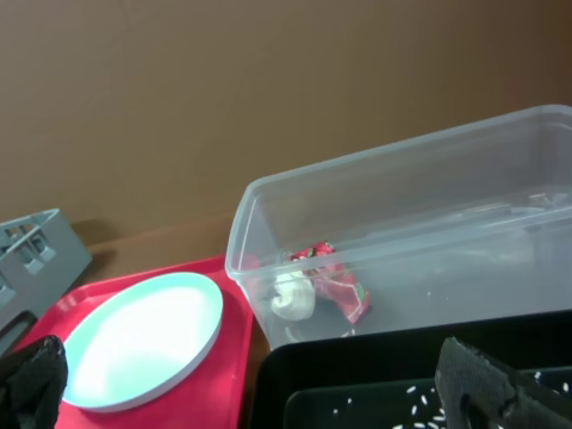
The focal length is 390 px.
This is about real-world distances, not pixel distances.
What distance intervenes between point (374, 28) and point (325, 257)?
37.1cm

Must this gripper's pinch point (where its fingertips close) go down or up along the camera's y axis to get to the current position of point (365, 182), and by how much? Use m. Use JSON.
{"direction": "up", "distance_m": 0.069}

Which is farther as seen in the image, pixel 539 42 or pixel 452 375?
pixel 539 42

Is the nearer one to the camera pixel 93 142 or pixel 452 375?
pixel 452 375

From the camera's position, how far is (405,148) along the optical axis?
405 mm

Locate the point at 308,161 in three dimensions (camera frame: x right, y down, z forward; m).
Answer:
(0.032, -0.081, 0.595)

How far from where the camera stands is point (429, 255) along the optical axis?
10.23 inches

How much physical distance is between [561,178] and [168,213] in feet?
1.742

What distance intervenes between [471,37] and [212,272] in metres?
0.445

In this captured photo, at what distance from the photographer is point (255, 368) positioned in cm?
33.0

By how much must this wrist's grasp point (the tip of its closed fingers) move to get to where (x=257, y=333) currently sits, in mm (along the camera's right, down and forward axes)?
(-19, 79, 274)

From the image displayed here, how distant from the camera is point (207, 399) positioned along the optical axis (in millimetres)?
314

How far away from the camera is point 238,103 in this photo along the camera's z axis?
0.557 meters

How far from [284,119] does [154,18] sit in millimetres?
225

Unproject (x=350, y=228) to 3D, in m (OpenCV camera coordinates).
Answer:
(0.074, 0.016, 0.455)

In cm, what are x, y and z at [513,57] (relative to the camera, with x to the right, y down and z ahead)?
(29.2, -20.3, 52.3)

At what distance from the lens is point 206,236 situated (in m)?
0.587

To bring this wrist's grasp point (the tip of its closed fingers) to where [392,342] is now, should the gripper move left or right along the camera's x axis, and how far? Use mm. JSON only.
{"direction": "right", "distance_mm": 82}

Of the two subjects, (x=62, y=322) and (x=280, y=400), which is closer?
(x=280, y=400)

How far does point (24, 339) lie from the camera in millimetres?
464

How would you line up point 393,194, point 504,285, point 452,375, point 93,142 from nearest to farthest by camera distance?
point 452,375 < point 504,285 < point 393,194 < point 93,142

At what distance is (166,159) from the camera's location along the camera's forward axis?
1.969ft

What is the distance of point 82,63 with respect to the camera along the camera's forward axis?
0.536 m

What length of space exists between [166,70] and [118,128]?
121 mm

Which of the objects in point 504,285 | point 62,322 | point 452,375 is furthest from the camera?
point 62,322

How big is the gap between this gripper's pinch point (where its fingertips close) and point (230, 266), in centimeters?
20.6

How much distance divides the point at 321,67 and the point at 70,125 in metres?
0.394
